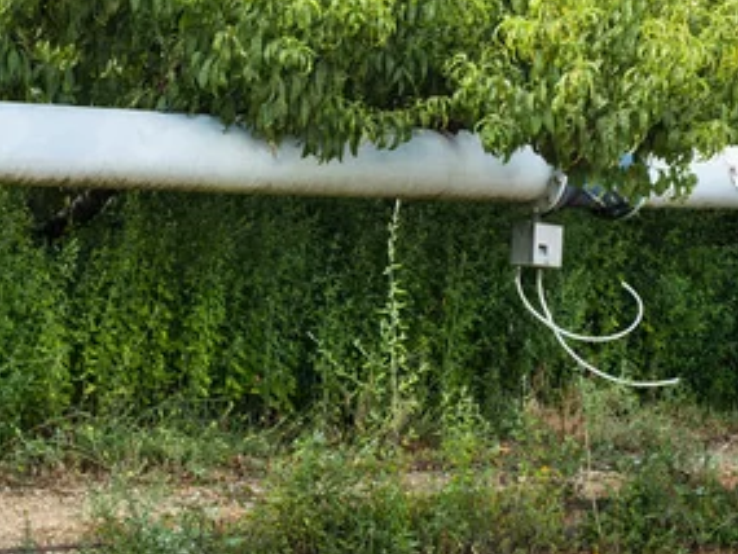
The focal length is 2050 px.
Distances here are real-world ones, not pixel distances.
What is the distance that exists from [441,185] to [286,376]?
1.24 m

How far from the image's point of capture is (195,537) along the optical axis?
7560 millimetres

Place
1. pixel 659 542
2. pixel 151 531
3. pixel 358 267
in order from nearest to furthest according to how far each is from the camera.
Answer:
pixel 151 531 < pixel 659 542 < pixel 358 267

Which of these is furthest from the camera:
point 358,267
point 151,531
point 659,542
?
point 358,267

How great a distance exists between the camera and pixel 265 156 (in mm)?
9396

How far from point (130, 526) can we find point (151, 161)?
204cm

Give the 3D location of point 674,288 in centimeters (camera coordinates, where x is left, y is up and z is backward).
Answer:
(-173, -7, -1172)

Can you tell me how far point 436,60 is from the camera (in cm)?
972

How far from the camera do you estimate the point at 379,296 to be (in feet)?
34.5

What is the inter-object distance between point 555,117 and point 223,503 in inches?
94.3

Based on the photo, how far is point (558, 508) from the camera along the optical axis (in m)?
8.58

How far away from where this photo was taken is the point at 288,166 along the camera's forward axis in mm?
9465

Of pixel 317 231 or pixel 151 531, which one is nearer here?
pixel 151 531

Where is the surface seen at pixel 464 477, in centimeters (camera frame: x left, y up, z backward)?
(-39, -81, -837)

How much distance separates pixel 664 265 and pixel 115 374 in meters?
3.67

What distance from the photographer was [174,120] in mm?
9191

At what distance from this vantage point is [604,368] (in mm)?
11579

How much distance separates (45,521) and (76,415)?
1.53m

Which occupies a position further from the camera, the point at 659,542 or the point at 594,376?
the point at 594,376

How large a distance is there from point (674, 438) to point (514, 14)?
2203mm

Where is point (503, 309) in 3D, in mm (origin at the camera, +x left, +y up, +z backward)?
(-721, -173, -11071)

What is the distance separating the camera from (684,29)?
30.8ft

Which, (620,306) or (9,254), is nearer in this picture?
(9,254)
